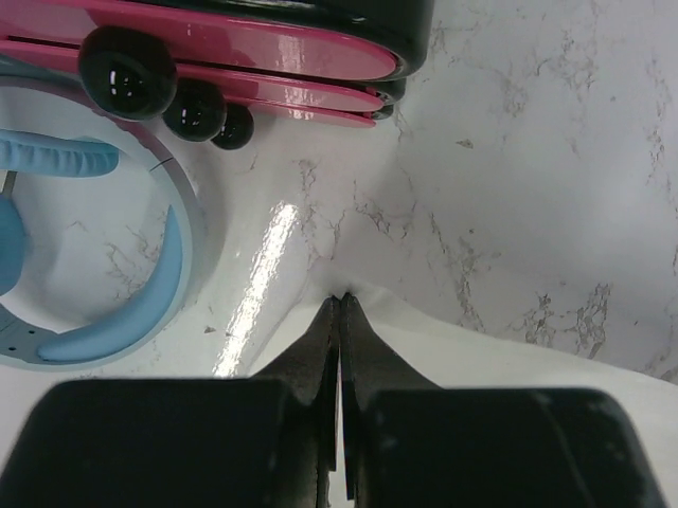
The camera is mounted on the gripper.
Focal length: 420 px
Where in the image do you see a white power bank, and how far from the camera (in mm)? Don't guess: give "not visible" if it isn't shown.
not visible
